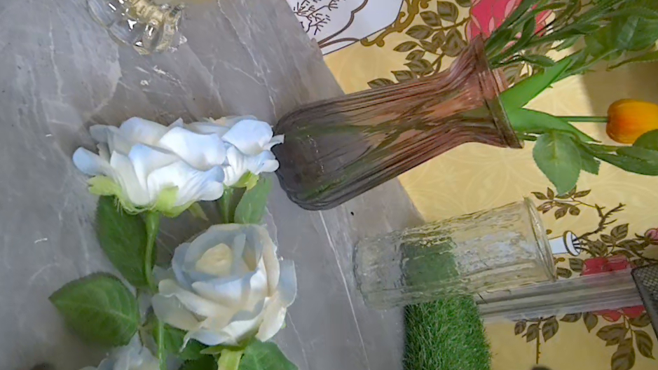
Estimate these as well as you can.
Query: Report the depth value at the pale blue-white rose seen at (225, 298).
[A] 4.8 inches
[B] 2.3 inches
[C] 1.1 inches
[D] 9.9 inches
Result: D
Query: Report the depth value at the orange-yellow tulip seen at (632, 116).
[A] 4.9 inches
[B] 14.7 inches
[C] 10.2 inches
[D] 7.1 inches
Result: B
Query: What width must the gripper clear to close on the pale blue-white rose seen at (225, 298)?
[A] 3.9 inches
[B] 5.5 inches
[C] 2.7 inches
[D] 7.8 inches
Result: C
